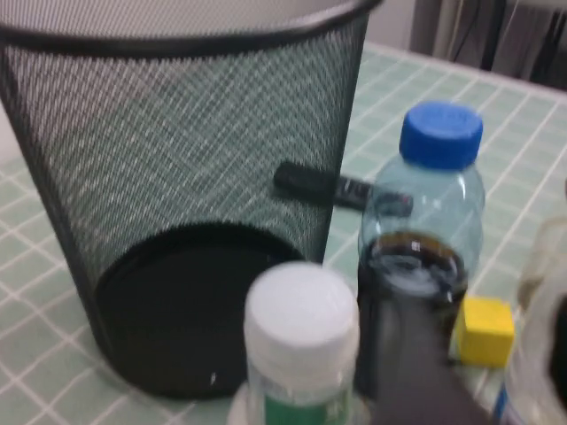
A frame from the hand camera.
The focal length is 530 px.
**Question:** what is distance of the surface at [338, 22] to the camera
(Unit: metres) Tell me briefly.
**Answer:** Looking through the camera, the surface at [338, 22] is about 0.227 metres away.

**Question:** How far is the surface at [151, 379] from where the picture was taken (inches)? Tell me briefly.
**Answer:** From where the picture was taken, the surface at [151, 379] is about 14.8 inches away.

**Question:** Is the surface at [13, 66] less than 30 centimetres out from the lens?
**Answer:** Yes

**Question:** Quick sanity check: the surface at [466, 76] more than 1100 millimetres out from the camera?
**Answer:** No

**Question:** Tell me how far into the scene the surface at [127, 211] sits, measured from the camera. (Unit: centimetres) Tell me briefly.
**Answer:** The distance from the camera to the surface at [127, 211] is 28.6 centimetres.

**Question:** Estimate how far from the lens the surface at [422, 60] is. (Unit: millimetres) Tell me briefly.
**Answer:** The estimated depth of the surface at [422, 60] from the camera is 803 millimetres.

